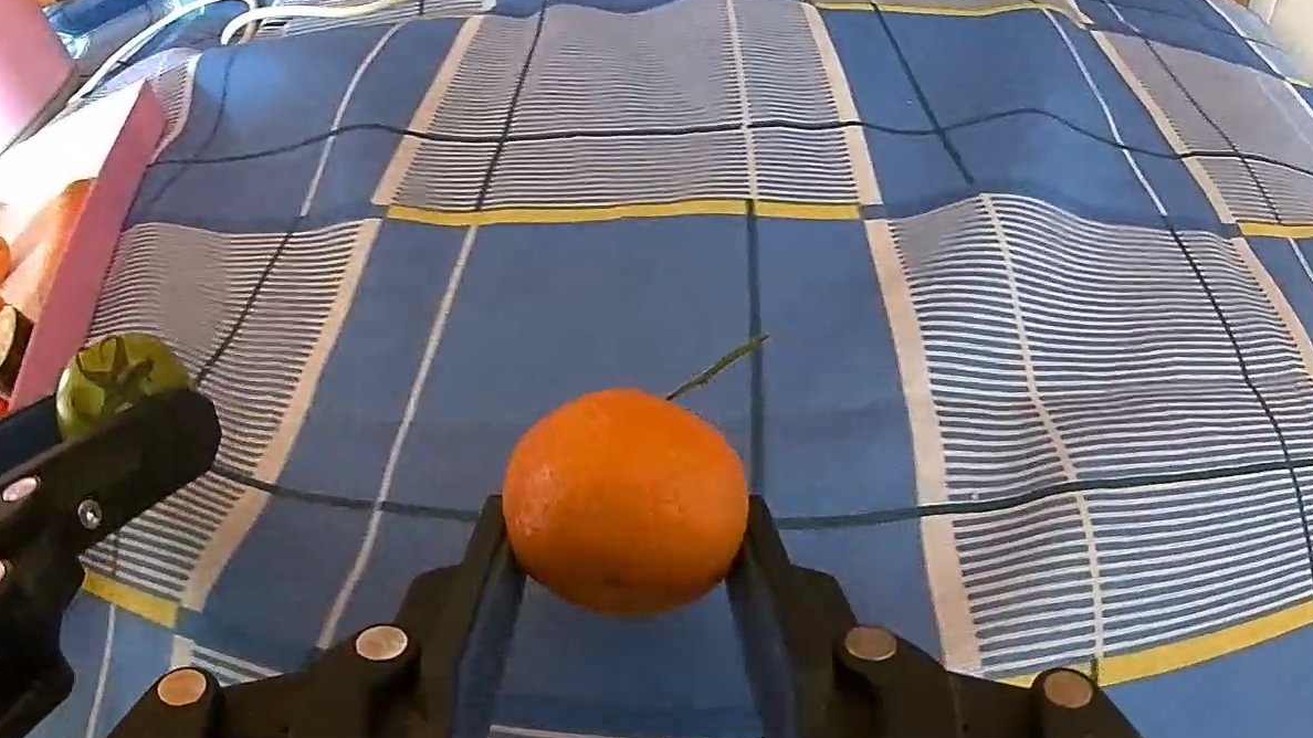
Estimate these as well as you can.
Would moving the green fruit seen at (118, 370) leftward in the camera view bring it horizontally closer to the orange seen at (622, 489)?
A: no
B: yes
A
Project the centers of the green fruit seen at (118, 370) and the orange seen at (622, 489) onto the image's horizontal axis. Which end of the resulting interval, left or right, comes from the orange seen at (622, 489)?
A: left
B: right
B
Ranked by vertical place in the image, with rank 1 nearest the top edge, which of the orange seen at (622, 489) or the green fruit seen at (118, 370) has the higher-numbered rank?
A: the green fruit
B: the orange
B
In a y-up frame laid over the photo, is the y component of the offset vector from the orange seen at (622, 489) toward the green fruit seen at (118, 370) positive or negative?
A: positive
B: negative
A
